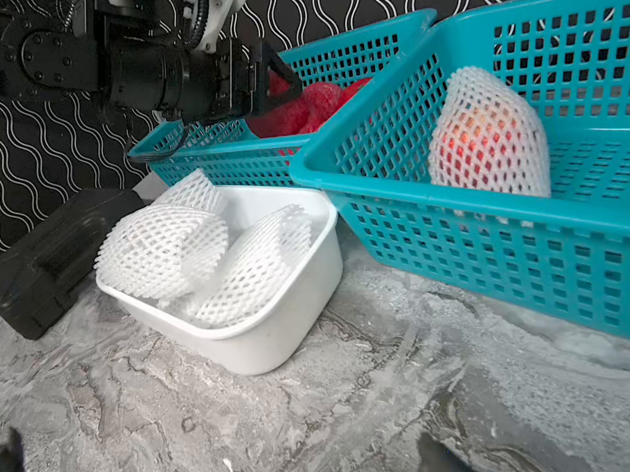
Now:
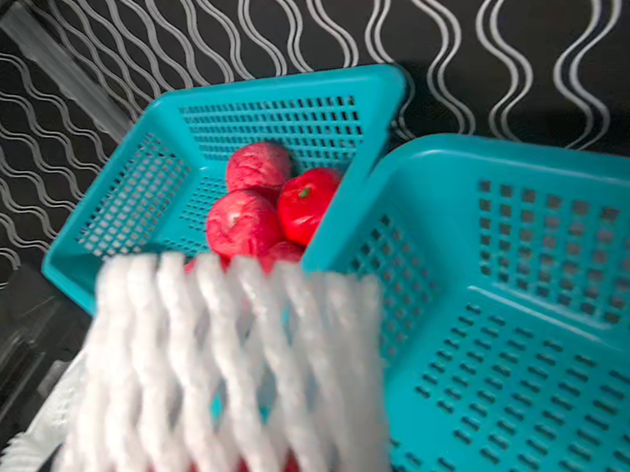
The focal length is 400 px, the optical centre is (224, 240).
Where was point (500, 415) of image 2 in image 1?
hidden
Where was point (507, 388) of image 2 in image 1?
hidden
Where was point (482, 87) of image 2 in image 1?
hidden
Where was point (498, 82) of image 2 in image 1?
hidden
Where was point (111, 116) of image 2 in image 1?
hidden
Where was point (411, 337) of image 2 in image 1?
hidden
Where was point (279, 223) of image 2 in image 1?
hidden
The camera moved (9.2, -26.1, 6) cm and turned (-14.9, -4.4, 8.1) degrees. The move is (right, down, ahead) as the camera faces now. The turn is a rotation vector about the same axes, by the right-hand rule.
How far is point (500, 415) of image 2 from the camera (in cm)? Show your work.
In image 1: hidden, so can't triangulate
Depth by eye ≈ 23.4 cm
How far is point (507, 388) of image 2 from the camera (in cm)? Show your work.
In image 1: hidden, so can't triangulate
Depth by eye ≈ 23.9 cm
